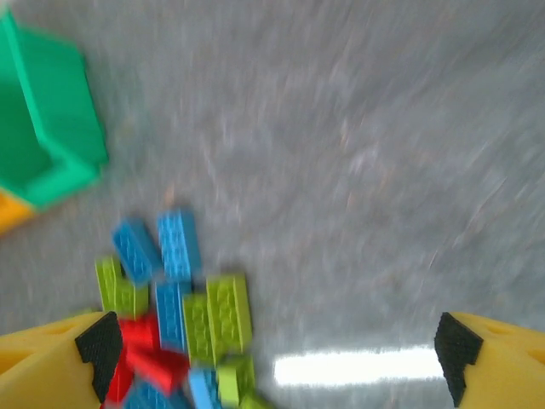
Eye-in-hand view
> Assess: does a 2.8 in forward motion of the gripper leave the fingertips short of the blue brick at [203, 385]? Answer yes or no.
yes
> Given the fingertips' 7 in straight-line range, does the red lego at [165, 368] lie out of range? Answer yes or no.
yes
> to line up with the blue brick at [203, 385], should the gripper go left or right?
left
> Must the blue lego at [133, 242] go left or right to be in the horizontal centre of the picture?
right
